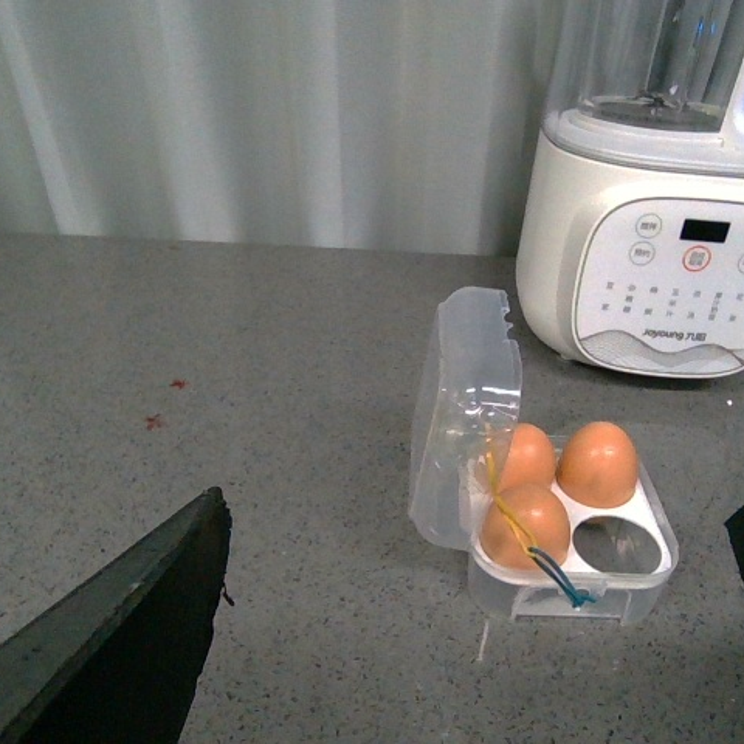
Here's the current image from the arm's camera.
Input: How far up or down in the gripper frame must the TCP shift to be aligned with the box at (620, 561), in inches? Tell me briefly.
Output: It's 5.9 in down.
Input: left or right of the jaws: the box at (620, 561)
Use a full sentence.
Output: Relative to the gripper, the box at (620, 561) is on the right.
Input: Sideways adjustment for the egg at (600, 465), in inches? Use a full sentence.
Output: To line the gripper up with the egg at (600, 465), it needs to move 3.1 in to the right.
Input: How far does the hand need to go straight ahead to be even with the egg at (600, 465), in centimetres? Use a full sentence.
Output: The forward distance from the fingertips along the approach axis to the egg at (600, 465) is 16.8 cm.
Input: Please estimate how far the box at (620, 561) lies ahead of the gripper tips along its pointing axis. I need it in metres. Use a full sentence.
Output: Projected onto the approach axis, the distance from the fingertips to the box at (620, 561) comes to 0.131 m.
